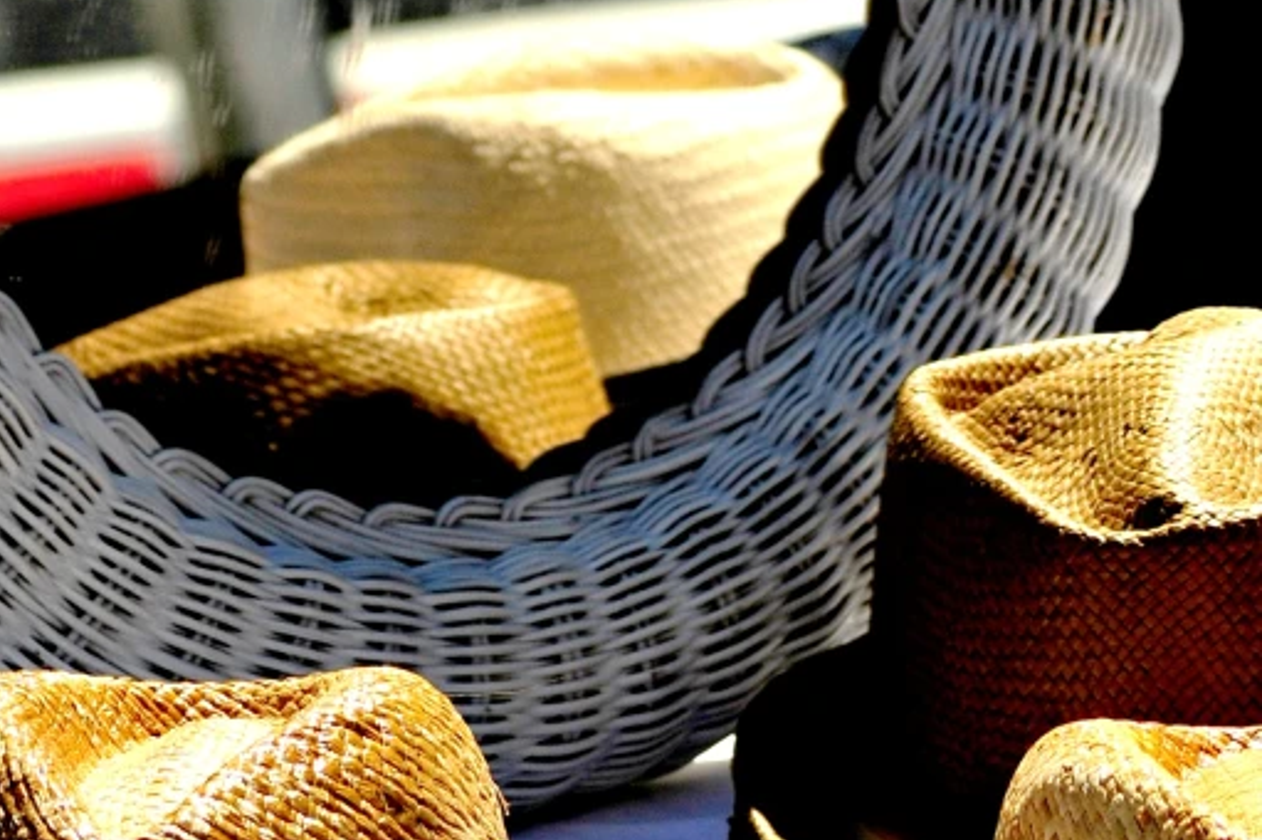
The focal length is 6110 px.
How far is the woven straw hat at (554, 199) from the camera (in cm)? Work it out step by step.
Edge pixels: (241, 184), (811, 184)
True span ~ 17.5 cm
Span in pixels = 811 - 241 = 570 px
Depth = focal length * true span / span in pixels = 6110 * 17.5 / 570 = 187.6 cm
